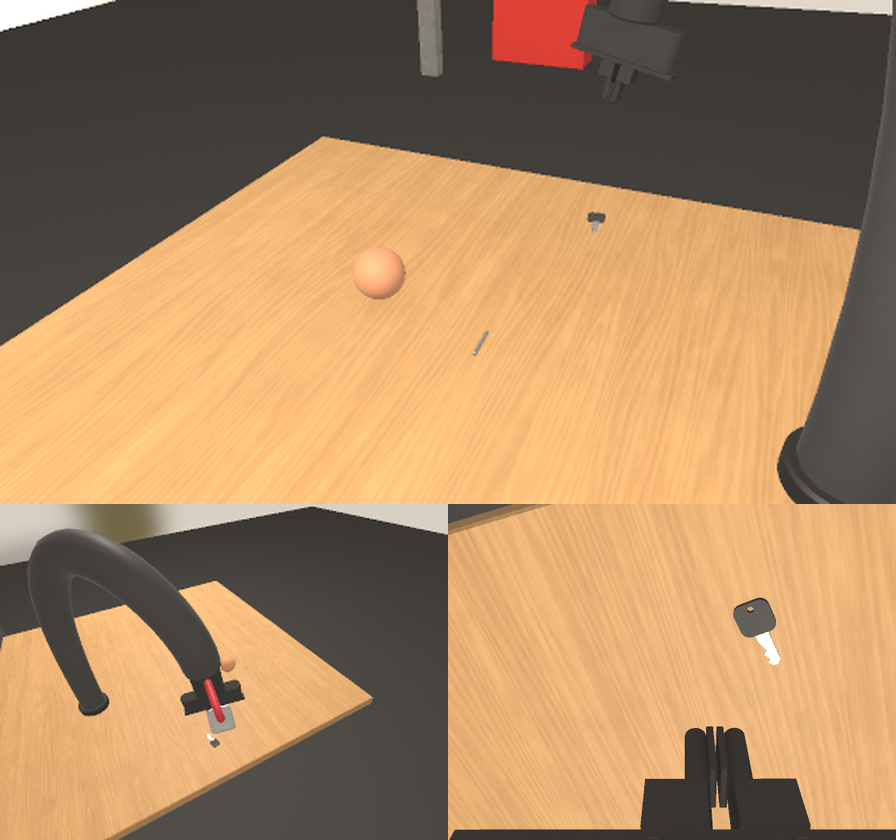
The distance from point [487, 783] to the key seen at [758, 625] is 10.6 in.
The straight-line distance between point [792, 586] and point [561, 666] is 6.4 in.
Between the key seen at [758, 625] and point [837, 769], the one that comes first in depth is the key seen at [758, 625].
